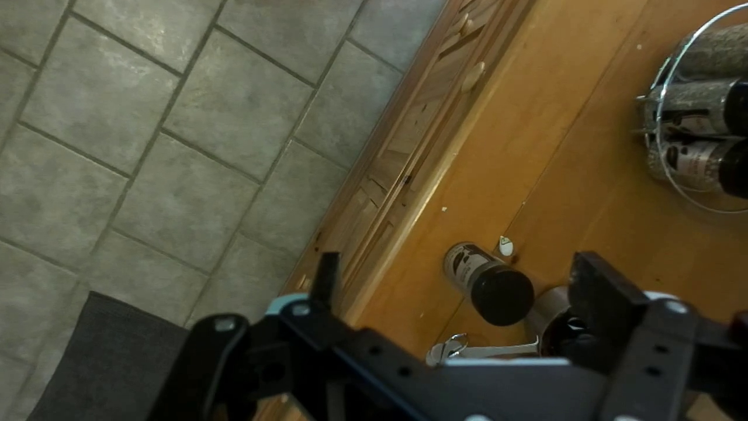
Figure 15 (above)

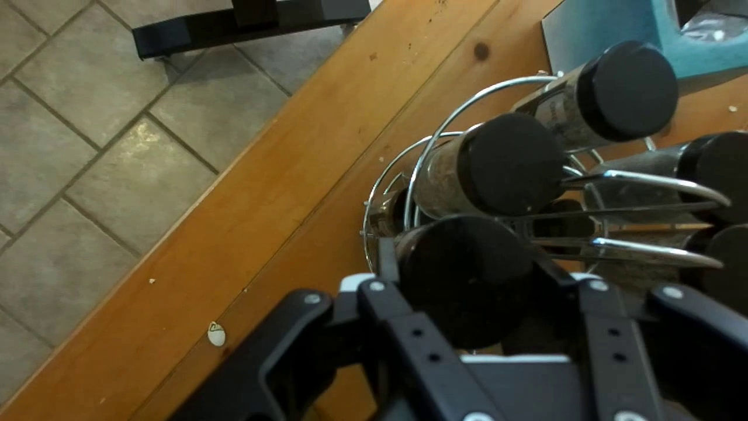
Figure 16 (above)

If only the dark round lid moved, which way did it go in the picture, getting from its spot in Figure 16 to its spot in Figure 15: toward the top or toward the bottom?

toward the bottom

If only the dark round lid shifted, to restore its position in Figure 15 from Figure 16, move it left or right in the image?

left

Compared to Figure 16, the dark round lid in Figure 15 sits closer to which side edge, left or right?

left

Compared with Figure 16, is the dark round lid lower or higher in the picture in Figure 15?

lower

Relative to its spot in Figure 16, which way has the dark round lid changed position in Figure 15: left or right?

left

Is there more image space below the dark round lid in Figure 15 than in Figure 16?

no

